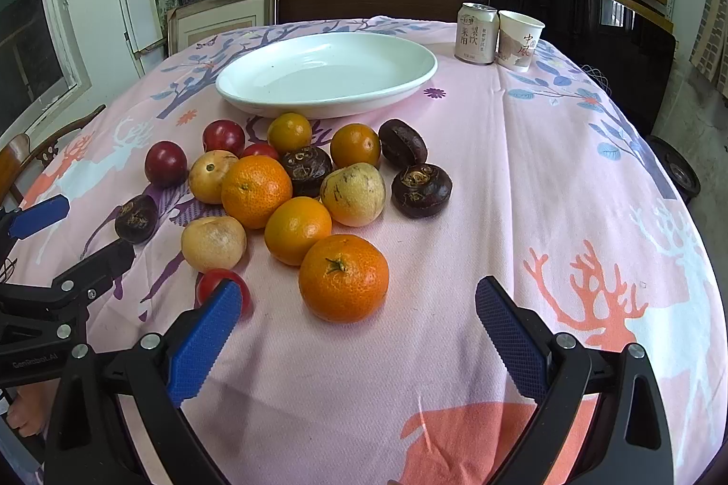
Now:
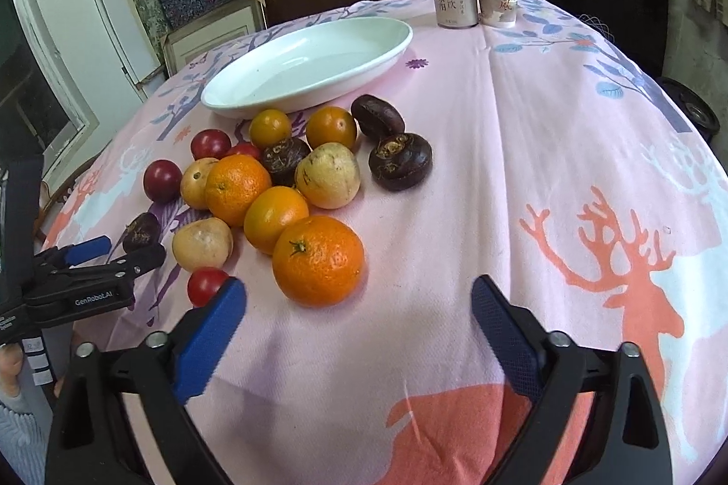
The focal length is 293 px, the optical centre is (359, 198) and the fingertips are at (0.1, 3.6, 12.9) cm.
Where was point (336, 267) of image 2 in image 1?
[370, 288]
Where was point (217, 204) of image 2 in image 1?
[236, 203]
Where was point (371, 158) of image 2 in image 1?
[396, 184]
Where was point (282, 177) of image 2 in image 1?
[302, 185]
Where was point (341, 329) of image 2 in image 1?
[359, 346]
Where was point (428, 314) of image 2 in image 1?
[441, 338]
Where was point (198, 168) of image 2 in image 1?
[212, 160]
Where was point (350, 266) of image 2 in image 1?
[381, 288]
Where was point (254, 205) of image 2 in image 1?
[279, 212]
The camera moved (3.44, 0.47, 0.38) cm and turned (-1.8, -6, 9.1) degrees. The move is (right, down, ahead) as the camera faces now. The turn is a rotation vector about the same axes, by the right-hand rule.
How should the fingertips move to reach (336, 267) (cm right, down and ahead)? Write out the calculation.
Match in image 1: (370, 288)
Lens distortion: small
Without the rotation = (370, 288) rotated by (1.8, 6, -9.1) degrees = (414, 274)
Shift in x = 414 - 336 = 78 px
Pixels from centre = 414 - 359 = 55 px
Depth = (focal length × move right - pixels from centre × move ahead) / shift = (293 × 3.44 - 55 × 0.38) / 78 = (1007.92 - 20.9) / 78 = 987.02 / 78 = 12.7 cm
Right of the camera = (x - centre x) × depth / focal length = (336 - 359) × 12.7 / 293 = -1.0 cm
Down from the camera = (y - centre y) × depth / focal length = (267 - 198) × 12.7 / 293 = 3.0 cm
Offset = (right, down, depth) - fingertips = (-1.0, 3.0, 12.7) - (0.1, 3.6, 12.9) = (-1.1, -0.6, -0.2) cm
Would closing now pinch that exact spot? yes
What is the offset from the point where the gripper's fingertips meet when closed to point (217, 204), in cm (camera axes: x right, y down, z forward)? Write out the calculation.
Match in image 1: (236, 203)
Lens distortion: too large to triangulate
Estimated depth ≈ 17.0 cm
Right of the camera ≈ -9.0 cm
Down from the camera ≈ 0.4 cm
Offset = (right, down, depth) - fingertips = (-9.0, 0.4, 17.0) - (0.1, 3.6, 12.9) = (-9.1, -3.2, 4.1) cm
Would closing now pinch that exact spot? no
